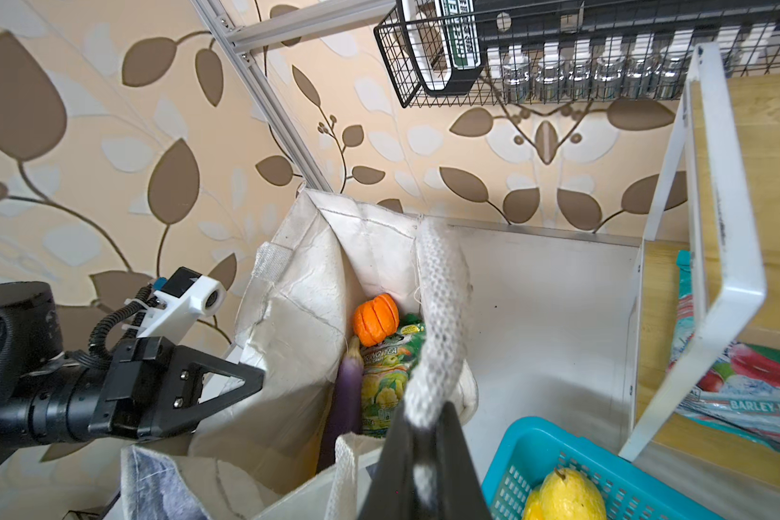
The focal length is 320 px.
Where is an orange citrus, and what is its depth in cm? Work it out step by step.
Location: (375, 319)
Edge pixels: (354, 333), (398, 308)
Size in pixels = sqrt((398 - 354)**2 + (333 - 308)**2) = 51 px
True size ~ 6.7 cm
Distance from the camera = focal length * true size / size in pixels = 320 * 6.7 / 51 = 42.0 cm
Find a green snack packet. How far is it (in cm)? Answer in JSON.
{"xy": [384, 381], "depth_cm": 40.7}
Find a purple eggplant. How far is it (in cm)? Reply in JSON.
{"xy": [345, 402], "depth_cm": 38.7}
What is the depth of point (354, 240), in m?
0.41
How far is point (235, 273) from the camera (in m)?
0.73
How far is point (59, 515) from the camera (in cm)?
53.0
